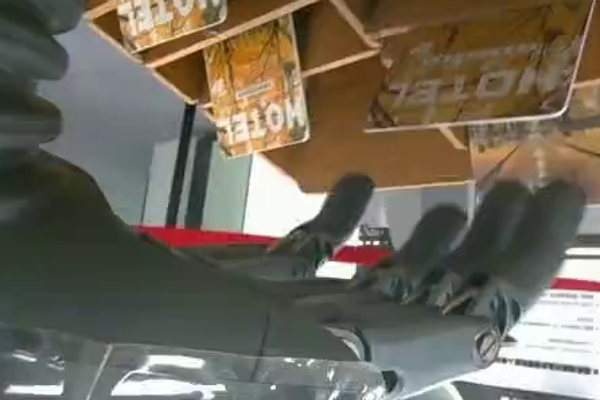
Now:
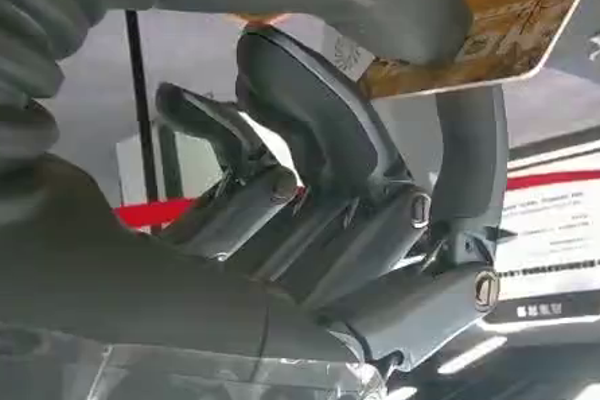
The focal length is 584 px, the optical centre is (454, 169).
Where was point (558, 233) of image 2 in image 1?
[560, 331]
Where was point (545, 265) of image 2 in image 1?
[540, 361]
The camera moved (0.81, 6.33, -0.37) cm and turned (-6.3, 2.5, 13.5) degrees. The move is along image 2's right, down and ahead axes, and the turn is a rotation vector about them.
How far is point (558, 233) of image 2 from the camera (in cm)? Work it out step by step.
In image 1: (560, 331)
Lens distortion: small
Corrected for the turn = (560, 331) rotated by (6.3, -2.5, -13.5) degrees = (558, 238)
Parallax in y = 238 - 233 = 5 px, too small to triangulate
Estimated depth: about 646.5 cm
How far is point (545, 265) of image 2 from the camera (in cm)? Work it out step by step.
In image 1: (540, 361)
Lens distortion: small
Corrected for the turn = (540, 361) rotated by (6.3, -2.5, -13.5) degrees = (546, 270)
Parallax in y = 270 - 265 = 5 px, too small to triangulate
Estimated depth: about 659.9 cm
